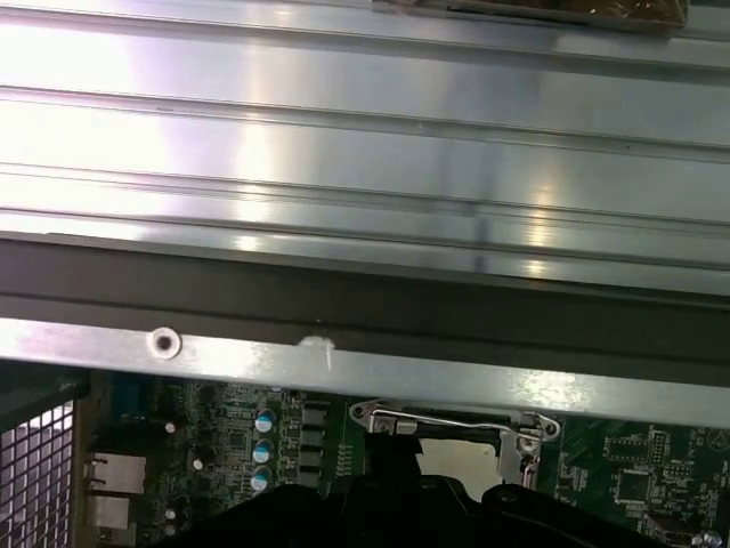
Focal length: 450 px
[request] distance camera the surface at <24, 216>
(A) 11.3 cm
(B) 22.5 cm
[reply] (B) 22.5 cm
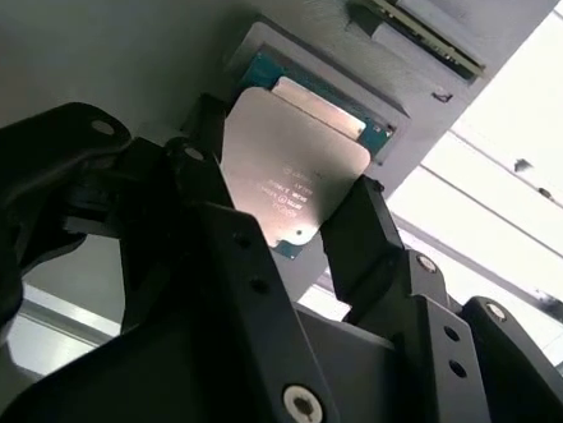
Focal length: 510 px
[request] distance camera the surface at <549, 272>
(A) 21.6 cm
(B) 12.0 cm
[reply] (A) 21.6 cm
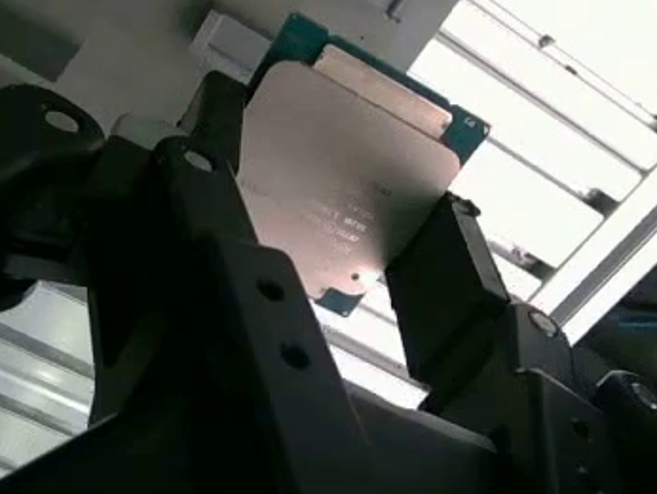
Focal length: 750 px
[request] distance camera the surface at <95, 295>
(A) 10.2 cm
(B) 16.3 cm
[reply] (A) 10.2 cm
